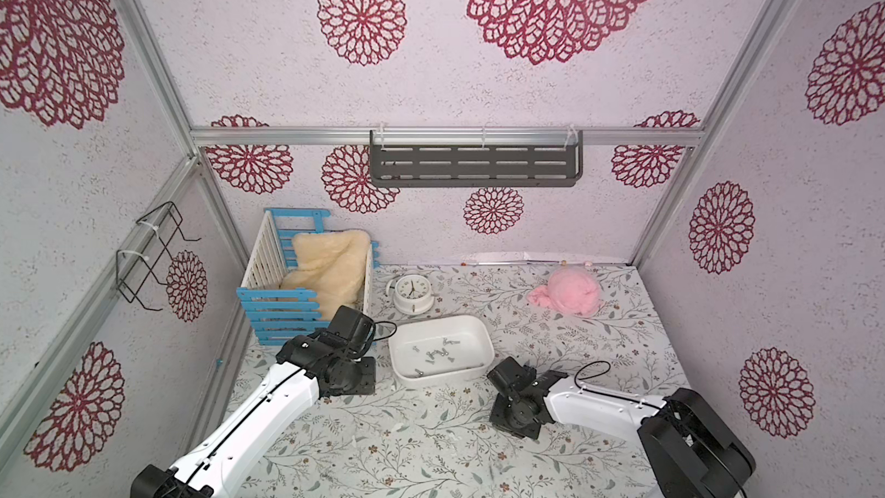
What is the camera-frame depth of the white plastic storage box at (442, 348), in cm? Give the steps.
Edge pixels: (390, 357), (494, 340)
Physical size ≈ 26.6 cm
Size in pixels = √((494 − 390)² + (357 − 340)²) = 105 px
Focal length ≈ 410 px
Distance = focal length × physical size ÷ size in pixels = 410 × 26.6 ÷ 105 = 103.9 cm
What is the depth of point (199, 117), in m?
0.926
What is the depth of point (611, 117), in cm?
94.2
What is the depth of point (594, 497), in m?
0.825
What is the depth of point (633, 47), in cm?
82.8
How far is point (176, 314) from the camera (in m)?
0.934
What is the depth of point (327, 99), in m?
0.906
